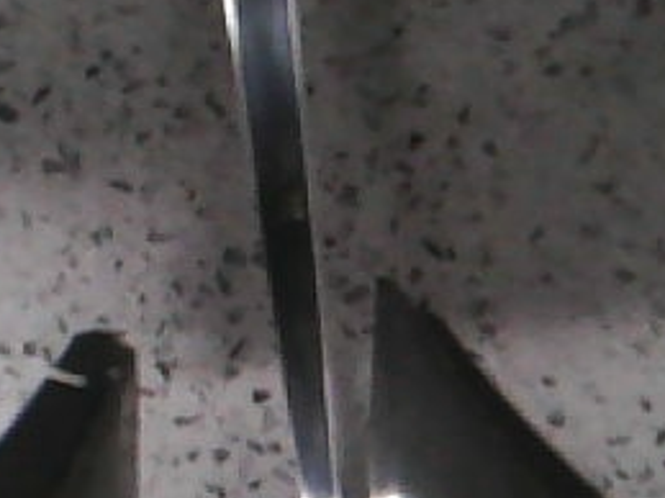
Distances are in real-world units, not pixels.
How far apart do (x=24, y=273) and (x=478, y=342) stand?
5.3 cm

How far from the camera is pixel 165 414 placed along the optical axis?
0.497 ft

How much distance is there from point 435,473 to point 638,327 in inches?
2.67

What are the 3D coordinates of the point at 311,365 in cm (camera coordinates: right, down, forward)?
(-0.2, 1.3, 15.1)

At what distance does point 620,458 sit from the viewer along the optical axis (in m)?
0.162

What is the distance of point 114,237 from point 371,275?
30 mm

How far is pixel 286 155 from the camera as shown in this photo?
0.140 m

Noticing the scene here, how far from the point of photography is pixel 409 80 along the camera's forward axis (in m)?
0.138

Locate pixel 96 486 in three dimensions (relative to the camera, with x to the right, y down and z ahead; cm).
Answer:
(-1.7, 1.7, 9.2)

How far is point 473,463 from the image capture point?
0.299 feet

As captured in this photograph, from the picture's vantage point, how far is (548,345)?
154 mm

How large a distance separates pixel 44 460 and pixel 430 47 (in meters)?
0.067

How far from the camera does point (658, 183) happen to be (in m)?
0.147

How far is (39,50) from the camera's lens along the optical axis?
13.1 centimetres

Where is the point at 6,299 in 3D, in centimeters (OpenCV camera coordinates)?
(-3.7, 0.6, 14.3)

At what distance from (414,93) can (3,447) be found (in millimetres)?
65

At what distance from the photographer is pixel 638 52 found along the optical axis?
0.460 feet
